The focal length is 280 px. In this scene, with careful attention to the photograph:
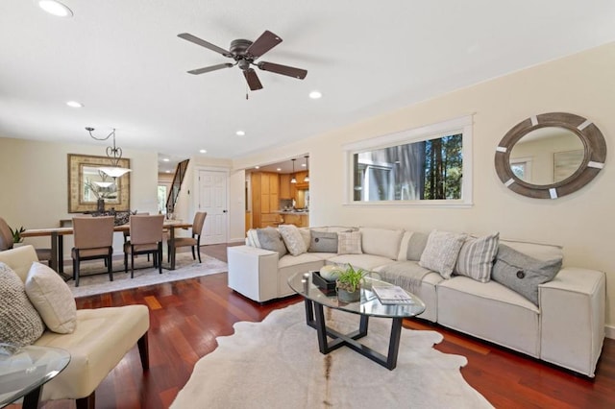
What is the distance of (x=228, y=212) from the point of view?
26.5ft

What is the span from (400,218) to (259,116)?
2552mm

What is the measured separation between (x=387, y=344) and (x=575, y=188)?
2147 millimetres

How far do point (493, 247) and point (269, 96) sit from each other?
9.53ft

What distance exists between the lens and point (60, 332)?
153 cm

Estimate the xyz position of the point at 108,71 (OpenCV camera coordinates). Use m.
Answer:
(-1.93, -1.29, 2.71)

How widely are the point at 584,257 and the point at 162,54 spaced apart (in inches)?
161

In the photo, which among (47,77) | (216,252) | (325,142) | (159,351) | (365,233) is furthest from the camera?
(216,252)

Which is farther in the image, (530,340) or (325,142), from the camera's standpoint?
(325,142)

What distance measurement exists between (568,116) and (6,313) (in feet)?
13.6

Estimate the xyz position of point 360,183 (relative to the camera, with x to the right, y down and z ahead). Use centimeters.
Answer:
(88, -34, 464)

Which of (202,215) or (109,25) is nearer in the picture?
(109,25)

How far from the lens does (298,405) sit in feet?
5.19

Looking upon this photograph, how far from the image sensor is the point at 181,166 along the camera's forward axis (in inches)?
341

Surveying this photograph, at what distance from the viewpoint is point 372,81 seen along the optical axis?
3.02 metres

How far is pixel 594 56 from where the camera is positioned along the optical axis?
2400 mm

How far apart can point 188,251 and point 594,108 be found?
7152mm

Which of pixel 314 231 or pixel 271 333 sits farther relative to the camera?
pixel 314 231

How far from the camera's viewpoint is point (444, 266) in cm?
275

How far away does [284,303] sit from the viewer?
10.6ft

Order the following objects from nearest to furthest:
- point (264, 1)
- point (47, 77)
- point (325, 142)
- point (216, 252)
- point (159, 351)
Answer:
point (264, 1) < point (159, 351) < point (47, 77) < point (325, 142) < point (216, 252)

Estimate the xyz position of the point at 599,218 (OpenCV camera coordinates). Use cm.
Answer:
(248, 12, 238)

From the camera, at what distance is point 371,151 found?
446cm
